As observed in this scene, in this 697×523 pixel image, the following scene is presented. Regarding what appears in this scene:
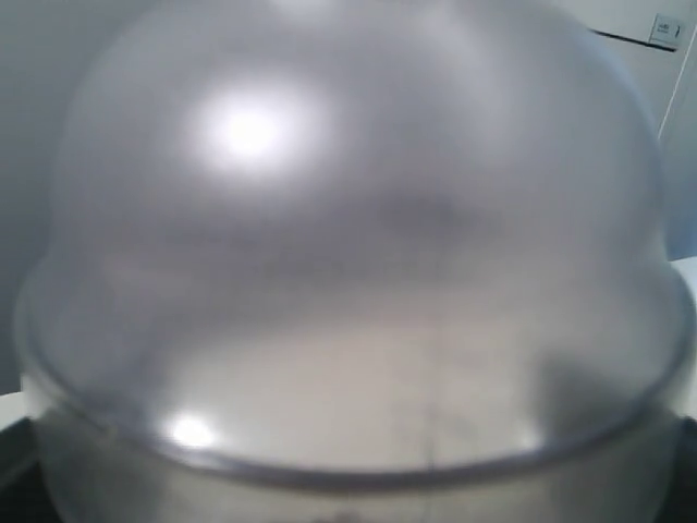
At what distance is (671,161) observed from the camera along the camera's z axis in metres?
1.615

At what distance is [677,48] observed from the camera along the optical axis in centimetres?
143.5

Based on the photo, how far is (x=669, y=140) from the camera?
1.565 metres

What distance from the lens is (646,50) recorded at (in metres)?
1.366

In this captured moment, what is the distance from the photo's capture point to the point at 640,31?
1.333 m

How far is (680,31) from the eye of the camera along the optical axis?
4.640 feet

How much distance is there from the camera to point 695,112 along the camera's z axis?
158.7cm

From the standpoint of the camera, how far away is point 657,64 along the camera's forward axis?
1.408 meters
